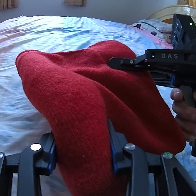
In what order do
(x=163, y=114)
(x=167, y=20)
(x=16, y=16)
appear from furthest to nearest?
(x=16, y=16) → (x=167, y=20) → (x=163, y=114)

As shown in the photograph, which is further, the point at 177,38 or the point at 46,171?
the point at 177,38

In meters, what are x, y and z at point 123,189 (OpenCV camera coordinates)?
(0.022, 0.069, 0.079)

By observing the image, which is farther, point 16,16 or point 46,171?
point 16,16

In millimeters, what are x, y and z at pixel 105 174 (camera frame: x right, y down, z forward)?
(7, 51, 76)

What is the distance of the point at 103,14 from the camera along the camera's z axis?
190.6 cm

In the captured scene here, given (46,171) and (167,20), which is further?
(167,20)

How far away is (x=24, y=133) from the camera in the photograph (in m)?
0.189

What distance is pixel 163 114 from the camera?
149mm

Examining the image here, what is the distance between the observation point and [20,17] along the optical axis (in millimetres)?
967

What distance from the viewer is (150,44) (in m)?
0.800

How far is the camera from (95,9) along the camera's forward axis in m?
1.804

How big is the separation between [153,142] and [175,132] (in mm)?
36

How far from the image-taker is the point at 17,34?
0.515m

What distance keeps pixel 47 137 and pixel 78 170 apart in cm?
3.4

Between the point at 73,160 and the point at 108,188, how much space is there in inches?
1.28

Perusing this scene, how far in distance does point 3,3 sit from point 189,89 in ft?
7.714

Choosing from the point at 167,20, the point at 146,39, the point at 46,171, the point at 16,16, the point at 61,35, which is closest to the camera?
the point at 46,171

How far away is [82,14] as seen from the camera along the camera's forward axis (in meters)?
1.817

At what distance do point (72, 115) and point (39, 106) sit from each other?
0.033 m

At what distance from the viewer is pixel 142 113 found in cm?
15.6

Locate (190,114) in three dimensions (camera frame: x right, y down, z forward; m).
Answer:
(0.127, 0.025, 0.141)

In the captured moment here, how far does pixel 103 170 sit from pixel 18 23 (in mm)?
1118
